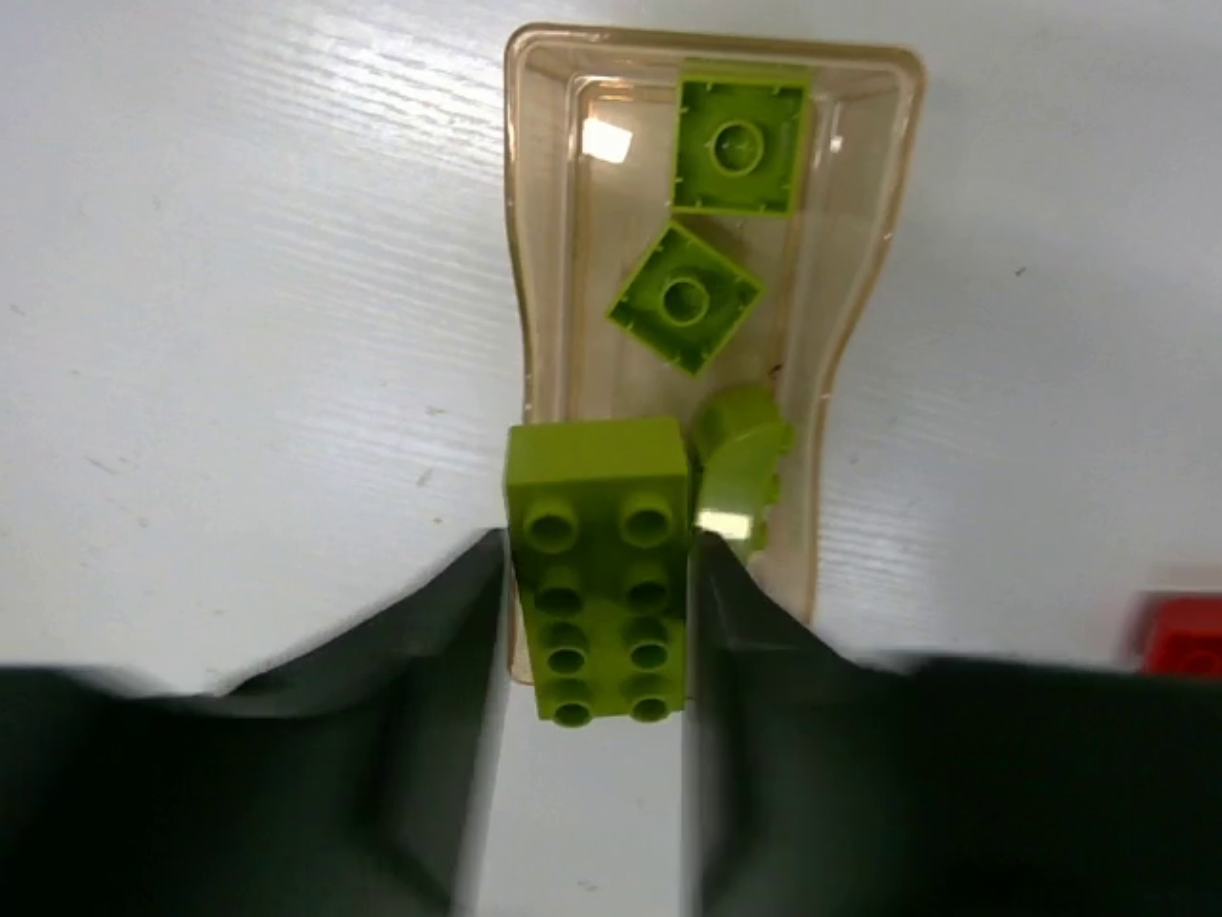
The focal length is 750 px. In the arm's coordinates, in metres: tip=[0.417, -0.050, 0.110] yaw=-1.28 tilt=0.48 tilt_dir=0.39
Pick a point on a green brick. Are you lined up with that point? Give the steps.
Green brick: pixel (684, 300)
Spot straight below the gripper: (580, 549)
Error right in the image ≈ 0.022 m
Error up in the image ≈ 0.035 m
Image right, in the arm's axes = (cos(yaw), sin(yaw)) = (cos(-1.28), sin(-1.28)) = (0.287, -0.958)
Image up, in the arm's axes = (-sin(yaw), cos(yaw)) = (0.958, 0.287)
Move = error right * image right + error up * image up = 0.022 * (0.287, -0.958) + 0.035 * (0.958, 0.287) = (0.040, -0.011) m
Goal = tip + move = (0.417, -0.050) + (0.040, -0.011) = (0.457, -0.061) m
Distance to move = sqrt(0.040^2 + (-0.011)^2) = 0.041 m
Lined up (within 0.02 m)? 0.041 >= 0.02, so no
